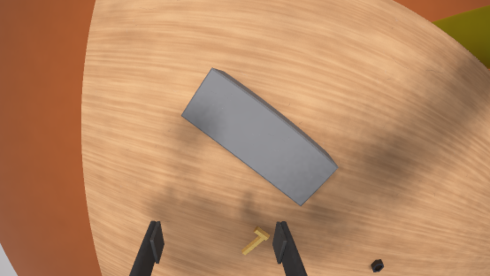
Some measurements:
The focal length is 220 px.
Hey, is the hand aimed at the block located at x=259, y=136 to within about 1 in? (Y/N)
N
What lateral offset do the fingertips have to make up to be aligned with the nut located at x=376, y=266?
20.7 cm right
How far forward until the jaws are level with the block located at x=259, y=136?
5.1 cm
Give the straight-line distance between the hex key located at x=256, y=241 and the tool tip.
12.1 cm
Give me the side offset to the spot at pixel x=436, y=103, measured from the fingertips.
22.4 cm right
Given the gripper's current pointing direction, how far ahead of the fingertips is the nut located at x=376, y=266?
4.4 cm
